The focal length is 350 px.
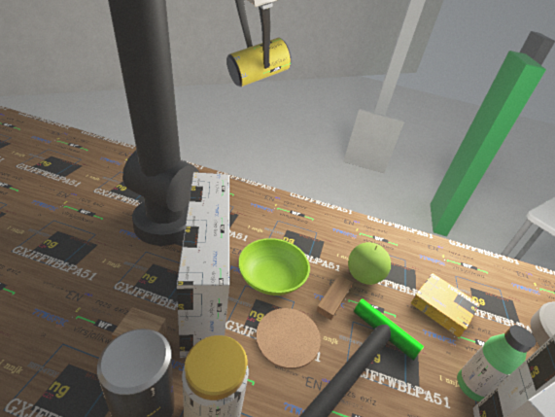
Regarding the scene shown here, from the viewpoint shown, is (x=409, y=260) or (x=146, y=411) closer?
(x=146, y=411)

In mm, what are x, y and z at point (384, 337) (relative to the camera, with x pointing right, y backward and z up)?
(159, -512, -192)

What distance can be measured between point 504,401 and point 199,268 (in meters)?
0.395

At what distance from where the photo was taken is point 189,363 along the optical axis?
34.2cm

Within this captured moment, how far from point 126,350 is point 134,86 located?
32.0 cm

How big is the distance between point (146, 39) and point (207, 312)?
335 mm

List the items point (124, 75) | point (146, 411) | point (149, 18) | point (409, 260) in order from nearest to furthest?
point (146, 411)
point (149, 18)
point (124, 75)
point (409, 260)

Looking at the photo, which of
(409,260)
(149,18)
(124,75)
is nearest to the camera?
(149,18)

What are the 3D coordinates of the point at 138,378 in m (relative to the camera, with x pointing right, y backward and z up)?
(-0.128, -0.328, -0.157)

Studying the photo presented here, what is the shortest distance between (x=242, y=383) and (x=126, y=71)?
39.5 cm

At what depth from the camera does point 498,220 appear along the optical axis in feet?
7.436

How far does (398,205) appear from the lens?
223.1 cm

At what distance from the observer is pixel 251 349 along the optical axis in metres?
0.496

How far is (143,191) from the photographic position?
0.572 m

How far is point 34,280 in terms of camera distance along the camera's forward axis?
53.5 cm

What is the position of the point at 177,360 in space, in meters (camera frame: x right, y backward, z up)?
(-0.132, -0.470, -0.202)

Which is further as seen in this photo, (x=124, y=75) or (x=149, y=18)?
(x=124, y=75)

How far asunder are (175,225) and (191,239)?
19.7 cm

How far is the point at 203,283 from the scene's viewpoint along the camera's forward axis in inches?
15.21

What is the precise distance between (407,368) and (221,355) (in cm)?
30.3

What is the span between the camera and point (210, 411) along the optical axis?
33.9 centimetres

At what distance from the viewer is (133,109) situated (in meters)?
0.483

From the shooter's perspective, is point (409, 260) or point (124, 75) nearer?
point (124, 75)
